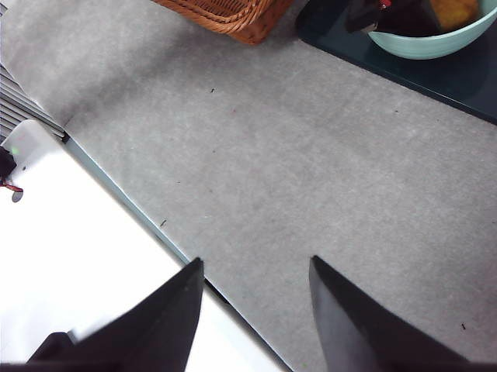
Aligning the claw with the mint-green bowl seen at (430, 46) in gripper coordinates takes 14 centimeters to the right and 7 centimeters up.
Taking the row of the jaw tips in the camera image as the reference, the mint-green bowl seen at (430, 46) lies above it.
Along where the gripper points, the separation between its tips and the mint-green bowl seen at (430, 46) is 19 centimeters.
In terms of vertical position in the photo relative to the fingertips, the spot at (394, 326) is further down.
